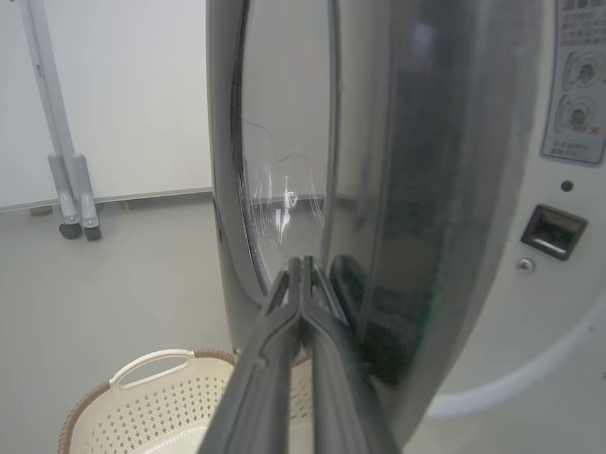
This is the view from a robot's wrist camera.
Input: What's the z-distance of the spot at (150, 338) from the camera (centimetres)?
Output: The depth is 64.0 cm.
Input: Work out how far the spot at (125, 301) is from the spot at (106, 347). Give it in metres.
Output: About 0.137 m, straight-line.
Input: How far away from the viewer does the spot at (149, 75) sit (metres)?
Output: Maybe 0.976 m.
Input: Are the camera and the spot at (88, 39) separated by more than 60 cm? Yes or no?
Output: yes
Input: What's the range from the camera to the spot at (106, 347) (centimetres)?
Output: I'd say 60.2 cm.
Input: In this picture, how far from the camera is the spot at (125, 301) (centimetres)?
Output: Estimated at 72.2 cm.
